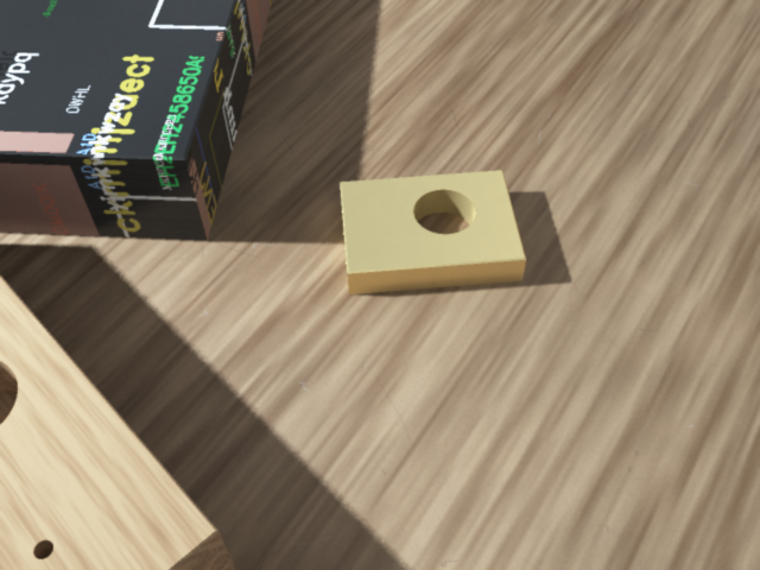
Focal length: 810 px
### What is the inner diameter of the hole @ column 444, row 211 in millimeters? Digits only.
22

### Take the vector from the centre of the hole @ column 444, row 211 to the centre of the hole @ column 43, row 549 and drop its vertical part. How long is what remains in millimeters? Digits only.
169

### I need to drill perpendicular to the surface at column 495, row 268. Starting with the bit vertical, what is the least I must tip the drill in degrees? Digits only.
90

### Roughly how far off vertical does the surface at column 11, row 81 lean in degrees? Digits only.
90

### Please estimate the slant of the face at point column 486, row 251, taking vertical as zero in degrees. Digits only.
90

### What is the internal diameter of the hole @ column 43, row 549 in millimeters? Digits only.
4

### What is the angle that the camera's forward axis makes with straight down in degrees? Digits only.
39

